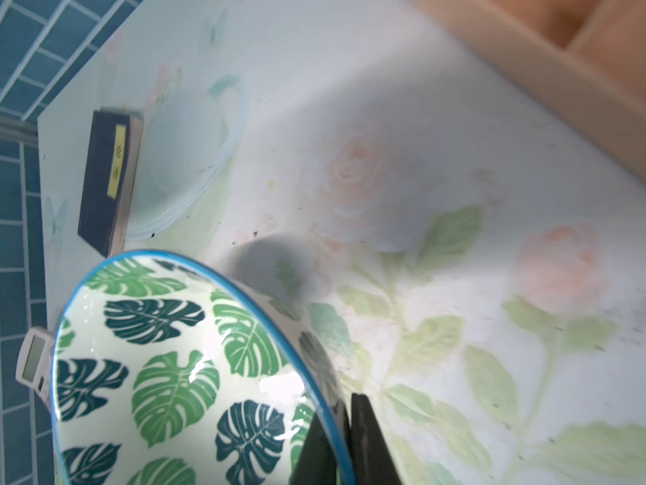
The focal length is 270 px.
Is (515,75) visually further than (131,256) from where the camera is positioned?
Yes

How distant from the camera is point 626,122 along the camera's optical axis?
0.395 ft

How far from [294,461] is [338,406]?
88mm

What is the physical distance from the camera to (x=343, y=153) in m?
0.224

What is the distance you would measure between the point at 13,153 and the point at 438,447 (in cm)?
85.1

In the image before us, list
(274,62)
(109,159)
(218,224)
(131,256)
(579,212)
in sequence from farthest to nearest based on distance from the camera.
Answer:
1. (109,159)
2. (218,224)
3. (274,62)
4. (579,212)
5. (131,256)

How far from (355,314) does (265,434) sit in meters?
0.100

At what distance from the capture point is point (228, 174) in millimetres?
293

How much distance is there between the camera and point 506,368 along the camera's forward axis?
0.532 ft

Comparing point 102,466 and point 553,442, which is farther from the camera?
point 553,442

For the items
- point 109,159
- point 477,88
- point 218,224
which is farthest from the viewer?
point 109,159

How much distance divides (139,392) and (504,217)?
0.224 meters

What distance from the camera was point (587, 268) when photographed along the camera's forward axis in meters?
0.144

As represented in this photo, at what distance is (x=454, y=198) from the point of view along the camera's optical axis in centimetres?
18.0

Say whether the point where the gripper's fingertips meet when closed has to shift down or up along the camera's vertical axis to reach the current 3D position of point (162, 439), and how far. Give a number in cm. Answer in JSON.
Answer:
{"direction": "down", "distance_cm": 4.0}

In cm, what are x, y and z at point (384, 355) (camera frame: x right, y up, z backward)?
(4.7, -7.9, -20.2)

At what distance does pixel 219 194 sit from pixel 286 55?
0.145 meters

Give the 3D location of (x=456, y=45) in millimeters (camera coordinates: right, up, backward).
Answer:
(91, 124, -183)

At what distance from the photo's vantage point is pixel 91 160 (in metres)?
0.439

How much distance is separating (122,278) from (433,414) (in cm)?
19.9

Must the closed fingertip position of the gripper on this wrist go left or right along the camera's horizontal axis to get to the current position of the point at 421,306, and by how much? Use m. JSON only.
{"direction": "right", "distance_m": 0.062}

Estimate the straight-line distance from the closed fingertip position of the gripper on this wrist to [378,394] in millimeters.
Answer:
128

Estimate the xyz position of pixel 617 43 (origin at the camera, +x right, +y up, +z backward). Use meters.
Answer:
(0.137, 0.086, -0.122)

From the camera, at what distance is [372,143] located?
21.1 cm

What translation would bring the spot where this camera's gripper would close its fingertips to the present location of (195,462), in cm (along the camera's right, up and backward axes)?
(-7.4, -5.2, -4.6)

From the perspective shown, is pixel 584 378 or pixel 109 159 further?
pixel 109 159

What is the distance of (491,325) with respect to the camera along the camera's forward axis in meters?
0.167
